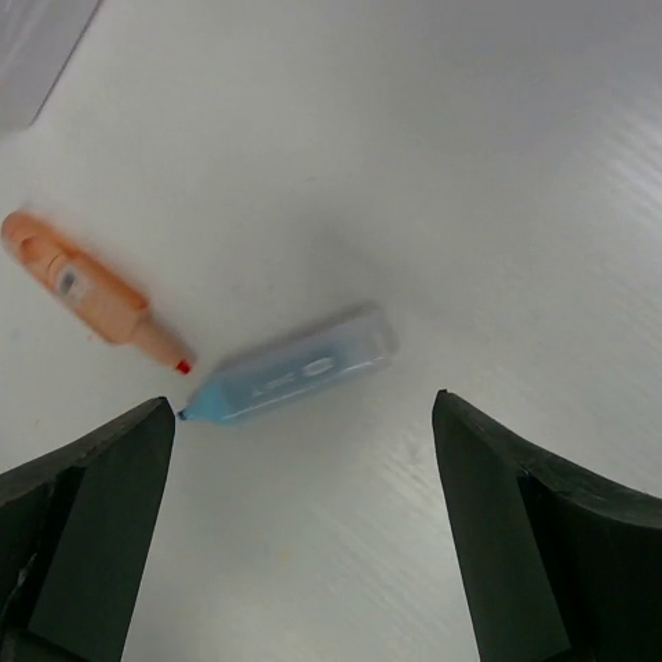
Prompt: Compute the lateral displacement of the orange pen from the center of the fingertips. Write numbers in words.
Response: Nine centimetres left

Prompt: What forward distance along the approach axis separates the fingertips from the orange pen? Write numbers in words.
Response: Nine centimetres

